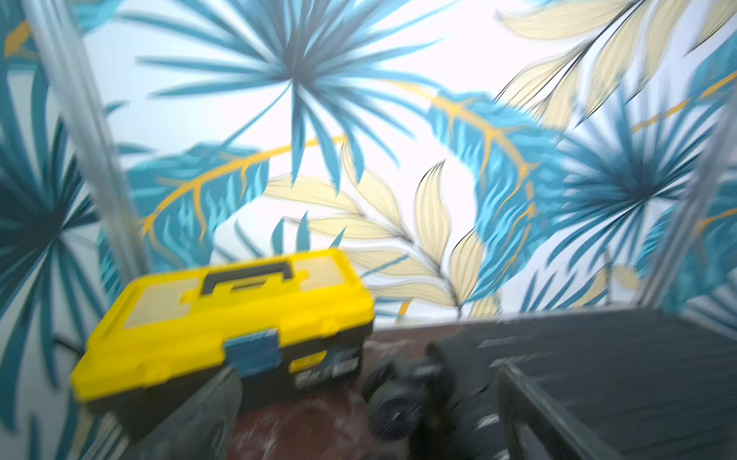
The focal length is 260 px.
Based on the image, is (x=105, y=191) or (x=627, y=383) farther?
(x=105, y=191)

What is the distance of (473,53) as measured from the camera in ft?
1.50

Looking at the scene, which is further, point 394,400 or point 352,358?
point 352,358

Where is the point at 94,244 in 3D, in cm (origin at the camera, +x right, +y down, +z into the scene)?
(-43.2, 2.2, 40.7)

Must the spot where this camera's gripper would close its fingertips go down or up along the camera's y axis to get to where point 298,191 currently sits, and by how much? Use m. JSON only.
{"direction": "up", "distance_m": 0.118}

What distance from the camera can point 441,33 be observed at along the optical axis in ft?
1.44

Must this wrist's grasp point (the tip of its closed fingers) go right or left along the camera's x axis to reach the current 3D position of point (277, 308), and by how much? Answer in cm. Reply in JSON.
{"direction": "left", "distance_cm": 12.6}

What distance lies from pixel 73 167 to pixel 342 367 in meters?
0.49

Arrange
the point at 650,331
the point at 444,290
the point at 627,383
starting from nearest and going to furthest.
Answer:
the point at 627,383
the point at 650,331
the point at 444,290

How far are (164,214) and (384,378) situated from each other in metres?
0.47

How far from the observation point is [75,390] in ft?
0.90

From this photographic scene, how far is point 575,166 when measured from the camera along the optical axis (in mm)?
562

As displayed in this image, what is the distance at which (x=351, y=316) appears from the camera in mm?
388

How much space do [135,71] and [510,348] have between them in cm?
60.5

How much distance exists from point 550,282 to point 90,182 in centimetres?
95.0

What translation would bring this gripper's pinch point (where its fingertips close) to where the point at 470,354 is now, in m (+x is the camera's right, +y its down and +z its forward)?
(0.094, 0.056, 0.140)

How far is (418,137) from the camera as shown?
1.622 ft

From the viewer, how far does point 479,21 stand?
0.44 metres

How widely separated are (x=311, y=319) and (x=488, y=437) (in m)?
0.25

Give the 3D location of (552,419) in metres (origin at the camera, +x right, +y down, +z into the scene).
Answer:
(0.048, 0.046, 0.067)

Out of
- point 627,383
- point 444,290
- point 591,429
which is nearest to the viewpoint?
point 591,429

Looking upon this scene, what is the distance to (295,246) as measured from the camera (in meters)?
0.53

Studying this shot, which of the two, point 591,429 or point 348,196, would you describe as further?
point 348,196

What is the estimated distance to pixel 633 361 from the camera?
23.6cm

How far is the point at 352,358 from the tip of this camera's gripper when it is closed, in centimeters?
37.6

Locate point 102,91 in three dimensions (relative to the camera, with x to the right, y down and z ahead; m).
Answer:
(-0.402, -0.196, 0.390)

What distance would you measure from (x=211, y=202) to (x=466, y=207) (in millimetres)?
509
